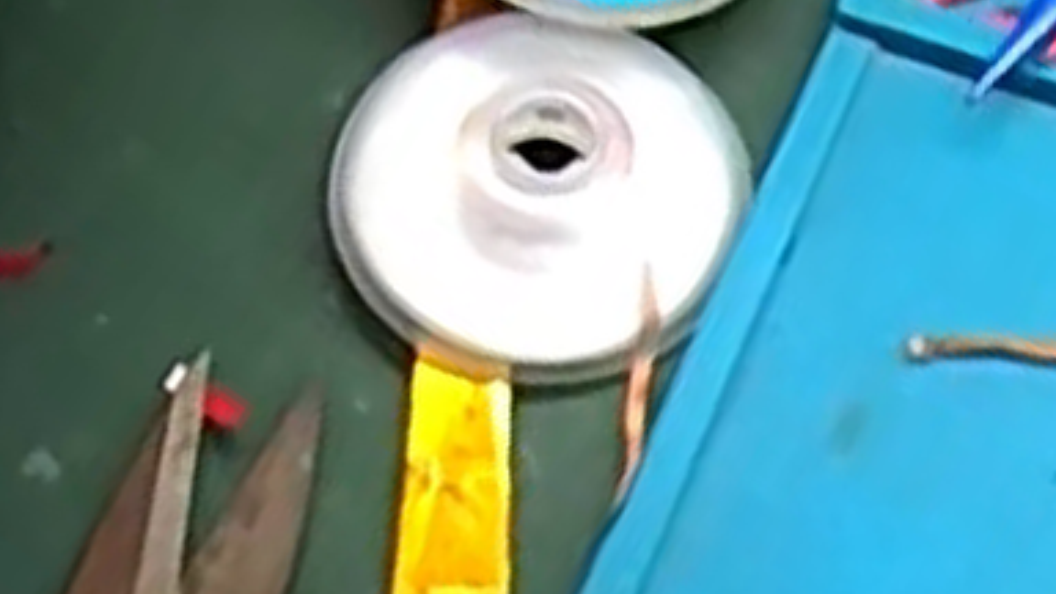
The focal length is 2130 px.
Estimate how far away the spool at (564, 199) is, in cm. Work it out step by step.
Endpoints: (326, 193), (752, 193)
True span ≈ 4.7 cm
Span in pixels = 752 - 326 = 426 px
Depth = focal length * true span / span in pixels = 2130 * 4.7 / 426 = 23.5 cm
